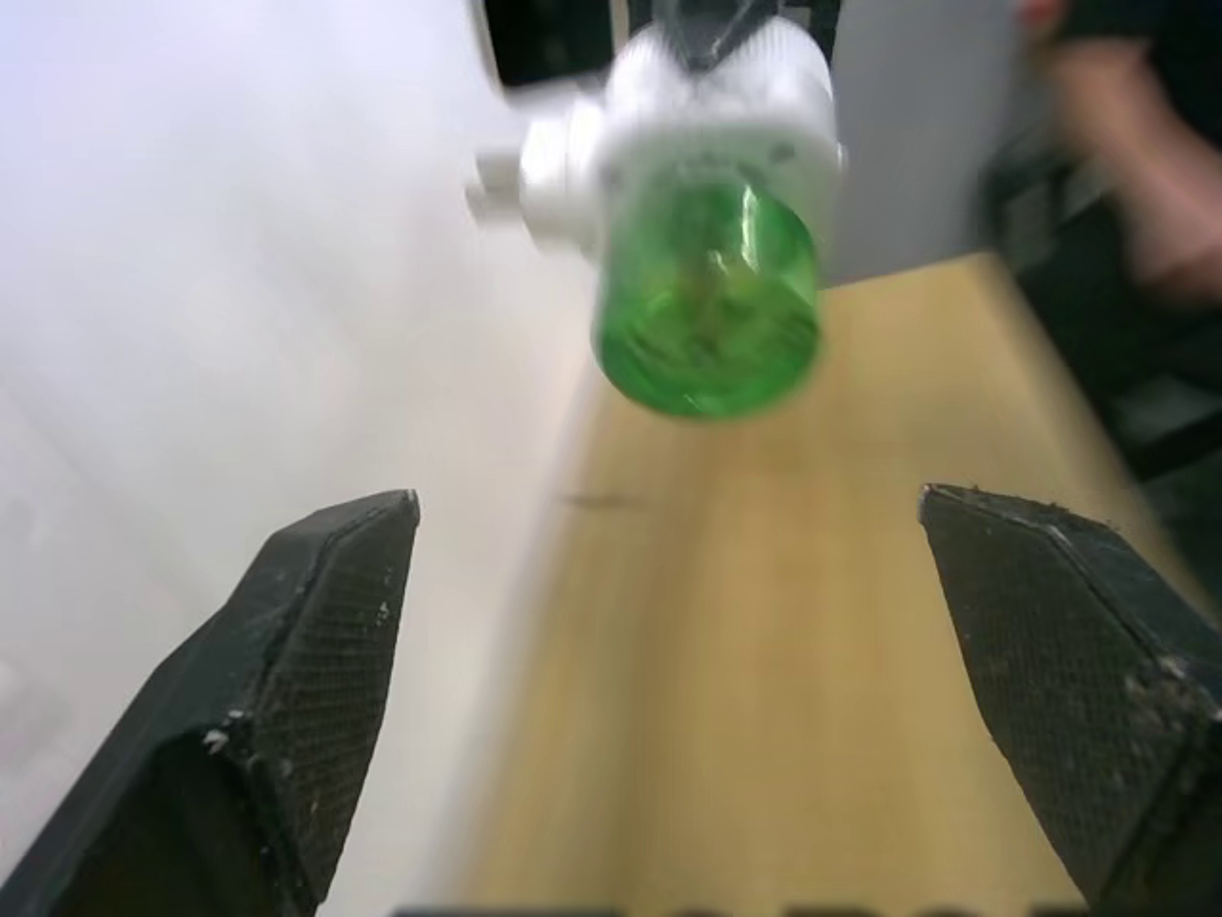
- the glossy green bottle at (707, 329) grasp width: 42mm
